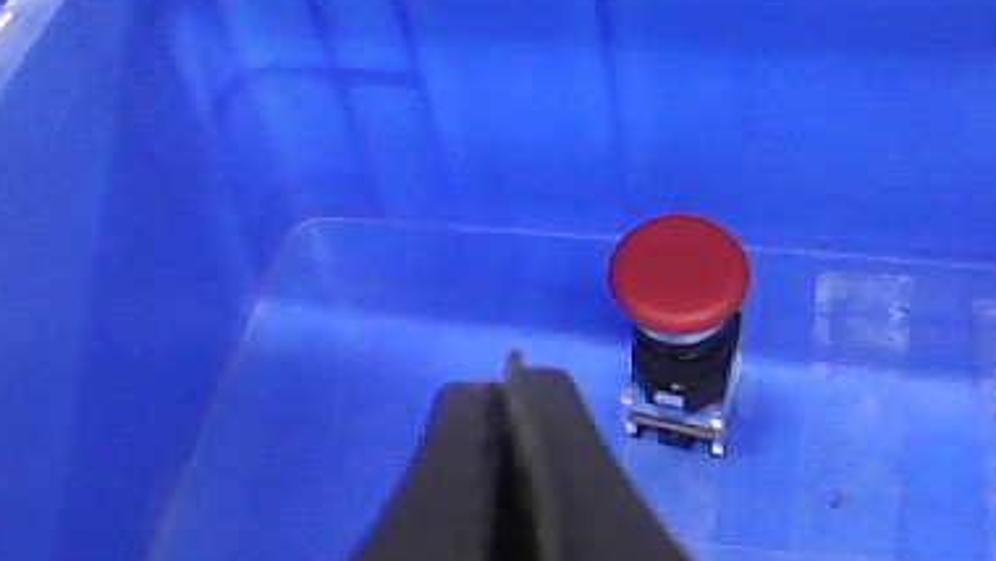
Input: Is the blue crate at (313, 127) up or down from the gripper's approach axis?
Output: down
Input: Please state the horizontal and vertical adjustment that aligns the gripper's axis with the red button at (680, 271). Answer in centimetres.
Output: 5.2 to the right / 9.0 down
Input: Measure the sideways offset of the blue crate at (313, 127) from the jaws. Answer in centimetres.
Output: 6.0 to the left
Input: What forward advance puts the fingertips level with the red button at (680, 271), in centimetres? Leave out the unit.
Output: 21.6
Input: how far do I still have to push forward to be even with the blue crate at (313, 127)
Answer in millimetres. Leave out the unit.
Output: 314
